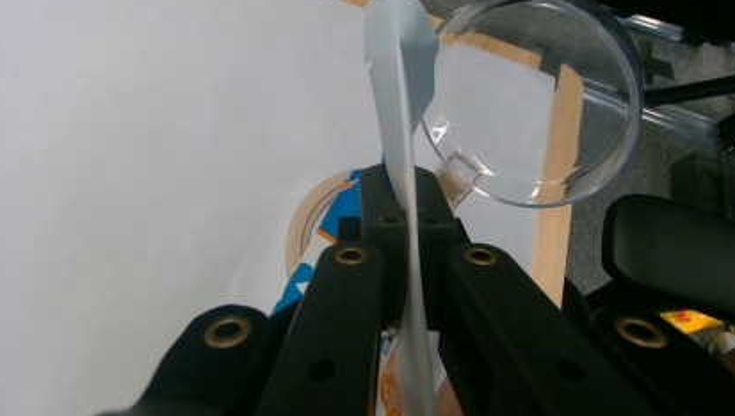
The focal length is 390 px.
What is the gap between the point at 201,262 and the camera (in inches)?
9.68

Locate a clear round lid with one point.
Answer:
(533, 100)

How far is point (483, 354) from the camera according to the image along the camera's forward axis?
0.062 m

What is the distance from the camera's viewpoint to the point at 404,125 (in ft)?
0.315

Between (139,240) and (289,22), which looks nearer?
(139,240)

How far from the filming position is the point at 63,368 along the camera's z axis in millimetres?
215

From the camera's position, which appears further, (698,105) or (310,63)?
(698,105)

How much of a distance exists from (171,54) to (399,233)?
294 mm

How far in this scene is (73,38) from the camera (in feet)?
0.955

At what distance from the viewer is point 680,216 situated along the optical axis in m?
0.343

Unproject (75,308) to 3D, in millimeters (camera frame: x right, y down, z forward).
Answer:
(-172, 59, 226)

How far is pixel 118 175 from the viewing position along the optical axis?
258 millimetres

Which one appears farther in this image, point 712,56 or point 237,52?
point 712,56

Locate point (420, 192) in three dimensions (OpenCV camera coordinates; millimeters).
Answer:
(14, -4, 102)

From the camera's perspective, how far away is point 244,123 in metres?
0.286

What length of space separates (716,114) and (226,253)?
5.303ft

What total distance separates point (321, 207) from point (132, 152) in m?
0.175

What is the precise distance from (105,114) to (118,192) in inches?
2.48
